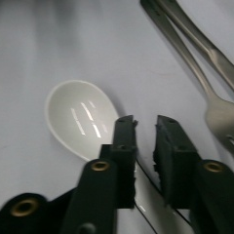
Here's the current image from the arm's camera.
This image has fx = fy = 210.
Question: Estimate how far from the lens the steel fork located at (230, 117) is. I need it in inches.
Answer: 5.0 in.

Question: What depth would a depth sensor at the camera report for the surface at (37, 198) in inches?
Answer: 2.4 in.

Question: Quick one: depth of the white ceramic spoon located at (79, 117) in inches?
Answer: 5.7 in.

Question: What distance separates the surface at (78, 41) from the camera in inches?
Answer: 7.9 in.

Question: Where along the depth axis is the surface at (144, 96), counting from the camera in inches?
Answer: 6.0 in.

